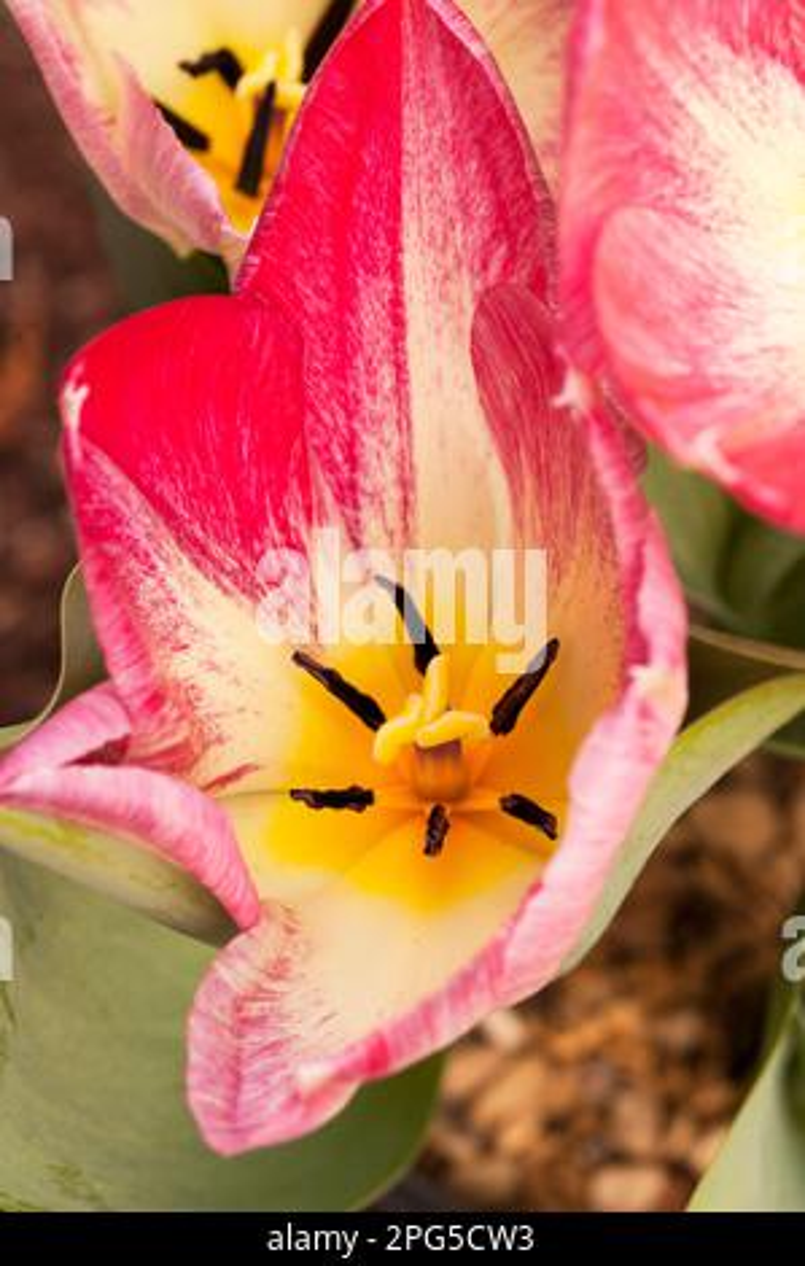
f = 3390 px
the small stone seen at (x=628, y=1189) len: 1.2 cm
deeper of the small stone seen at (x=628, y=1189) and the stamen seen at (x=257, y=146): the small stone
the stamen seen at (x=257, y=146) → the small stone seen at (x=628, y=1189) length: 20.6 cm
